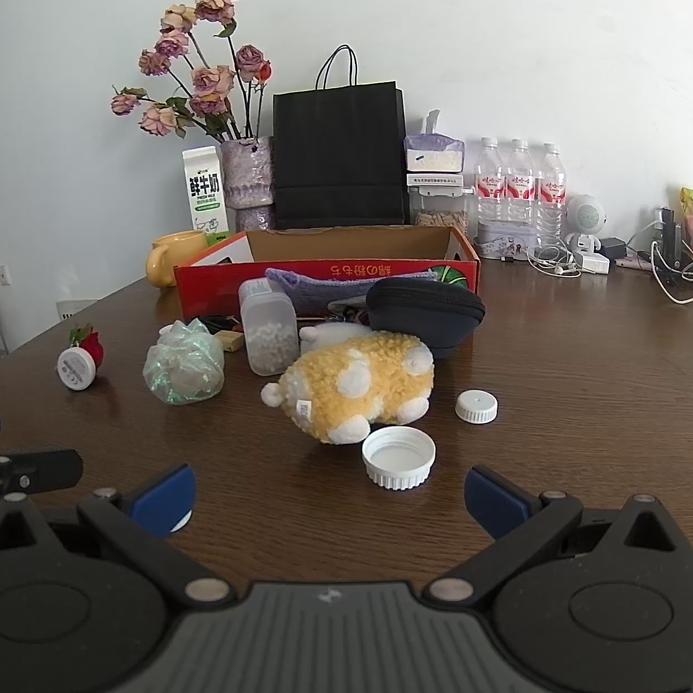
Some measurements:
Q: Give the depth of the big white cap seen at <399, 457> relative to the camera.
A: 224mm
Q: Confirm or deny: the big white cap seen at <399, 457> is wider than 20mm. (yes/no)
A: yes
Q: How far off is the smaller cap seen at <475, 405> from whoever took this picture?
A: 271mm
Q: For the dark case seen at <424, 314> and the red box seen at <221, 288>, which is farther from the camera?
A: the red box
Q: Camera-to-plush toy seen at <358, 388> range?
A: 223mm
